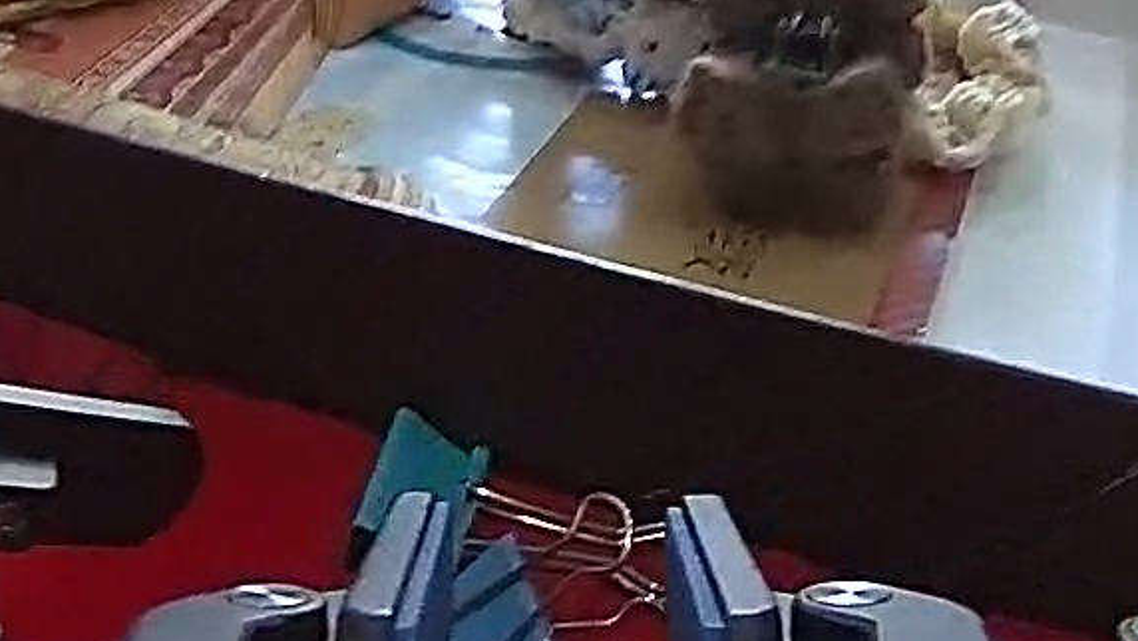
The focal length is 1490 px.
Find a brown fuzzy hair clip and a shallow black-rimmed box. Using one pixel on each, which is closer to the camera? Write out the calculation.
Brown fuzzy hair clip: at (796, 96), depth ≈ 26.1 cm
Shallow black-rimmed box: at (1041, 456), depth ≈ 18.6 cm
Compare the depths: 18.6 < 26.1
Answer: shallow black-rimmed box
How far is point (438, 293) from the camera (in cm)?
21.1
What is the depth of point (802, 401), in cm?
19.6
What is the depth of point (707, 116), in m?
0.262
